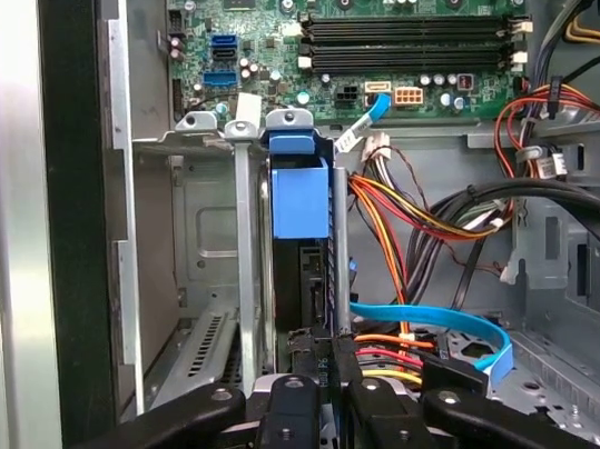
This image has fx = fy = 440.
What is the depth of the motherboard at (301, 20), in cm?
29.5
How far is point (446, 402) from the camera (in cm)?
10.4
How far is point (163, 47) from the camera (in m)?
0.29
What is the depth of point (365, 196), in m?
0.26
